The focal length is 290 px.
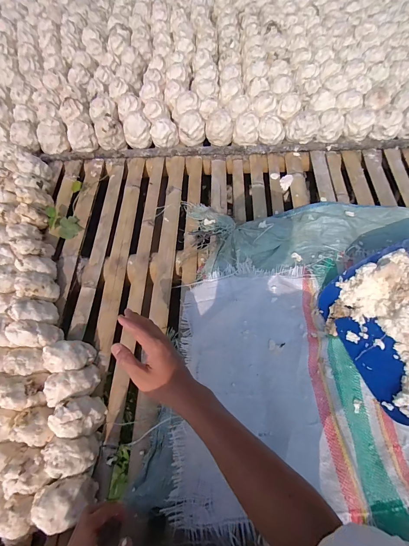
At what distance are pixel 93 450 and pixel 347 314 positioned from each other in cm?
55.1

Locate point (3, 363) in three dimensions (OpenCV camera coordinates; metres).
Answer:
(-0.369, 0.165, 0.532)

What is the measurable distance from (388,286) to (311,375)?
0.806 ft

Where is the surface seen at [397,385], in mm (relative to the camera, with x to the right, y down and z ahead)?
(370, 215, 557)

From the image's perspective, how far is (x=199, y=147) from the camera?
0.91 m

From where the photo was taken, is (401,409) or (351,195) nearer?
(401,409)

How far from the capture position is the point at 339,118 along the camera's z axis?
33.22 inches

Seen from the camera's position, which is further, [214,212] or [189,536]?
[214,212]

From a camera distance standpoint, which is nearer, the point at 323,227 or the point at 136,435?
the point at 136,435

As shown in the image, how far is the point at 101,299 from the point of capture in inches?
26.78

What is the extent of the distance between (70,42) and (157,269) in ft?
3.12

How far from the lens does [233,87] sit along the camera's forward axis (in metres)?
0.93

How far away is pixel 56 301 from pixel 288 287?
532 millimetres

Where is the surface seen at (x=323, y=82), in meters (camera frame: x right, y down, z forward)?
(0.386, -0.617, 0.944)

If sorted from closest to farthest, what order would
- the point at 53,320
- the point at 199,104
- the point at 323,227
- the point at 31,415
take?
the point at 31,415, the point at 53,320, the point at 323,227, the point at 199,104

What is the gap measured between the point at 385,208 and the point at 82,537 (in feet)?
2.94

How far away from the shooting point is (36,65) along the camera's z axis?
39.02 inches

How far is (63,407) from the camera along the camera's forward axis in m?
0.49

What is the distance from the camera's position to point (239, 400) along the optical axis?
1.806 feet

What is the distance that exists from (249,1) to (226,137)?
746 mm

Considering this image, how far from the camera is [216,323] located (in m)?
0.61

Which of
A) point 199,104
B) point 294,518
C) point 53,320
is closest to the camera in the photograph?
point 294,518

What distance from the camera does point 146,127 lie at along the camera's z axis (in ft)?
2.87
